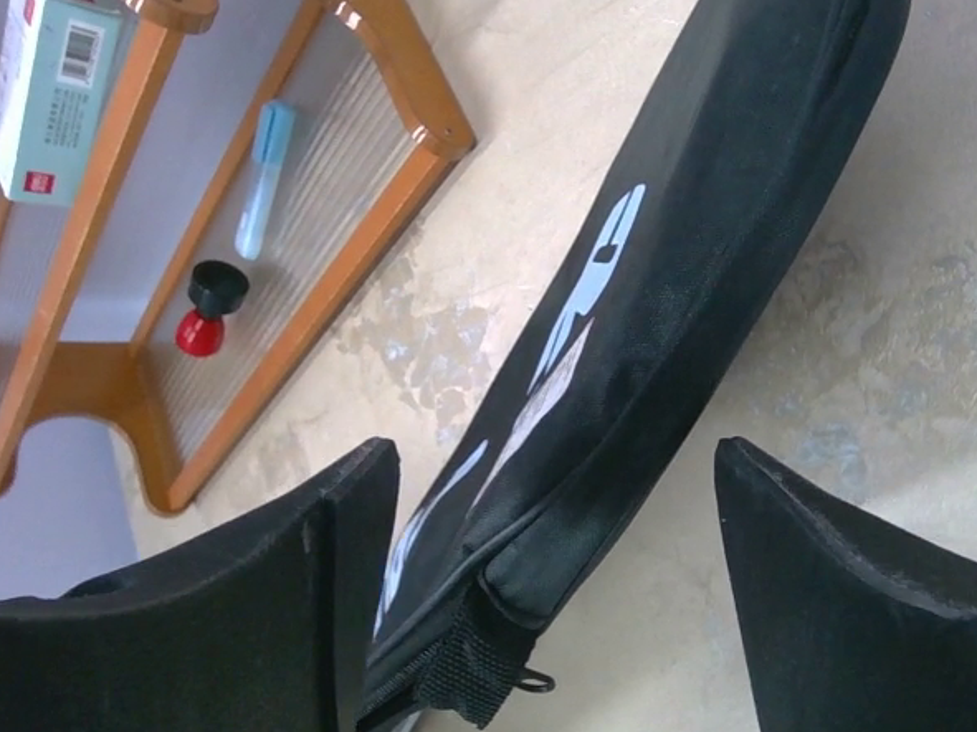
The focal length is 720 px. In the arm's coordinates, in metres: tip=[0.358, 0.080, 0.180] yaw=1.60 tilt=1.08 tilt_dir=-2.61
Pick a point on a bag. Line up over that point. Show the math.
Bag: pixel (757, 106)
Going straight down, the gripper lands at: (605, 445)
Gap right in the image ~ 0.029 m
Gap up in the image ~ 0.073 m
Image right, in the arm's axes = (cos(yaw), sin(yaw)) = (cos(1.60), sin(1.60)) = (-0.029, 1.000)
Image up, in the arm's axes = (-sin(yaw), cos(yaw)) = (-1.000, -0.029)
Move = gap right * image right + gap up * image up = 0.029 * (-0.029, 1.000) + 0.073 * (-1.000, -0.029) = (-0.074, 0.027) m
Goal = tip + move = (0.358, 0.080) + (-0.074, 0.027) = (0.284, 0.107) m
Length of the move = sqrt((-0.074)**2 + 0.027**2) = 0.079 m
Lined up already (within 0.02 m)? 0.079 >= 0.02, so no
